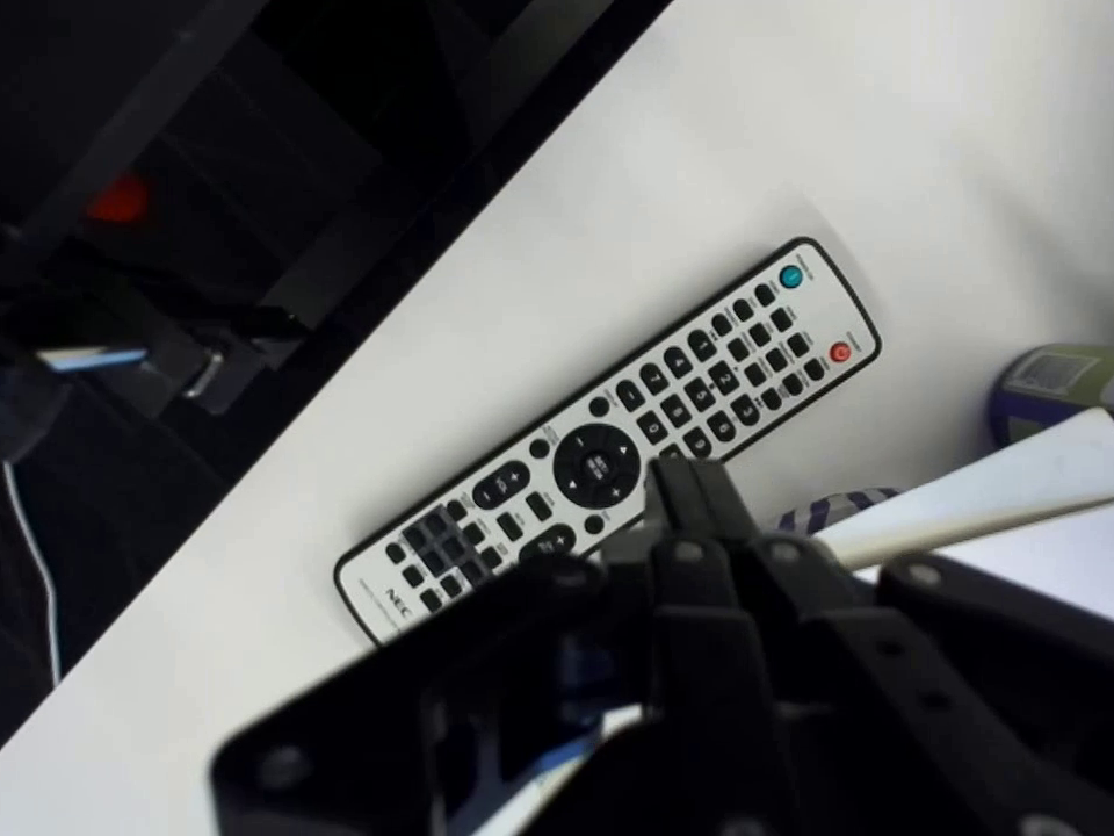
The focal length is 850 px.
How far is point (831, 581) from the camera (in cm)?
12.1
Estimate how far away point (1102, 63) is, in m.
0.30
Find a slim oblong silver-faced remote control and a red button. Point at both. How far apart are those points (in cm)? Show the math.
Slim oblong silver-faced remote control: at (603, 448), depth ≈ 30.5 cm
Red button: at (839, 353), depth ≈ 30.0 cm
Gap across the image ≈ 8.9 cm
Depth gap = 30.5 − 30.0 = 0.5 cm
Distance = √(gap across the image² + depth gap²) = √(8.9² + 0.5²) = 8.9 cm
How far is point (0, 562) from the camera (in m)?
1.00
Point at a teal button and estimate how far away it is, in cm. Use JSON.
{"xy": [790, 276], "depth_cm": 29.7}
